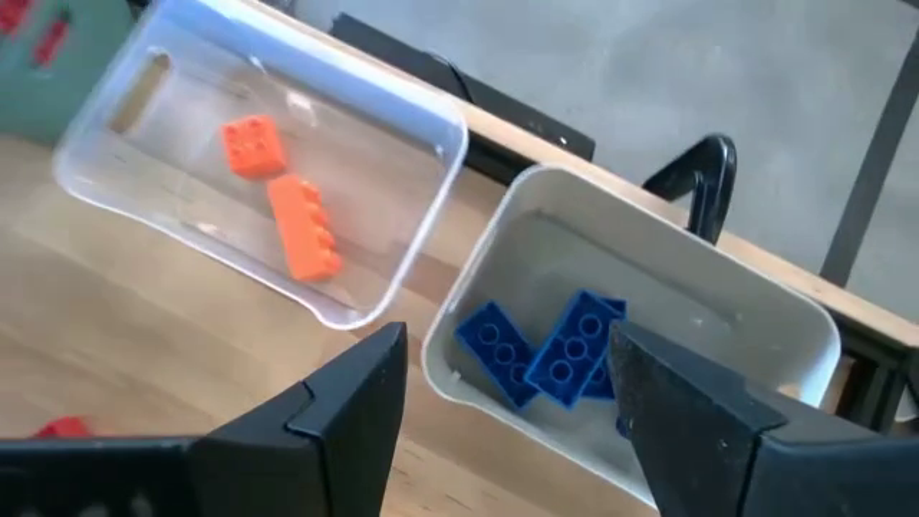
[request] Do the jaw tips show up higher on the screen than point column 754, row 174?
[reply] No.
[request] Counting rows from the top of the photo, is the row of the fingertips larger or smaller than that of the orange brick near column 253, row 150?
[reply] Larger.
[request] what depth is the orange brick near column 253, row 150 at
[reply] 309 mm.
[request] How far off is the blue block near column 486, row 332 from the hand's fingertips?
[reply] 192 mm.
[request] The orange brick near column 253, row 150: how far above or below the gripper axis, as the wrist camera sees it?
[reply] Up: 16 mm.
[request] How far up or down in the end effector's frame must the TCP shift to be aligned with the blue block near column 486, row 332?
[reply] Down: 92 mm.
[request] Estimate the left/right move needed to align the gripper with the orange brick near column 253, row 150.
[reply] Left: 154 mm.
